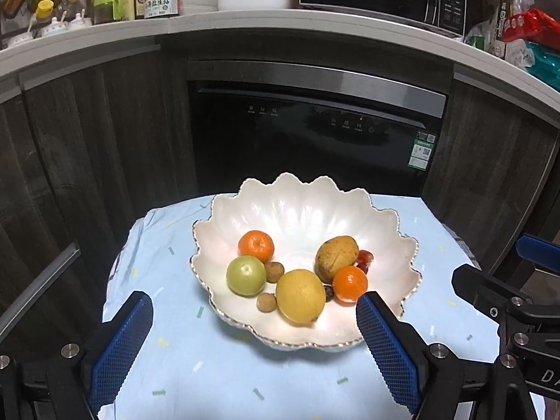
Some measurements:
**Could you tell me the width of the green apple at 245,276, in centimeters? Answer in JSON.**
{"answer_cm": 5}

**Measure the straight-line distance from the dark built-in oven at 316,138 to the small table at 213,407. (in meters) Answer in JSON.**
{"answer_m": 0.54}

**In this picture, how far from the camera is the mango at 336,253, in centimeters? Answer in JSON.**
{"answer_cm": 34}

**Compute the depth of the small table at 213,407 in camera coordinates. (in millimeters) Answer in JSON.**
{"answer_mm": 224}

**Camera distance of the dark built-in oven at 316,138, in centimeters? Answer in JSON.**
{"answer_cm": 58}

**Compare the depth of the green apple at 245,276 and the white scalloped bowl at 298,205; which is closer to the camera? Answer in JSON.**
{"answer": "green apple"}

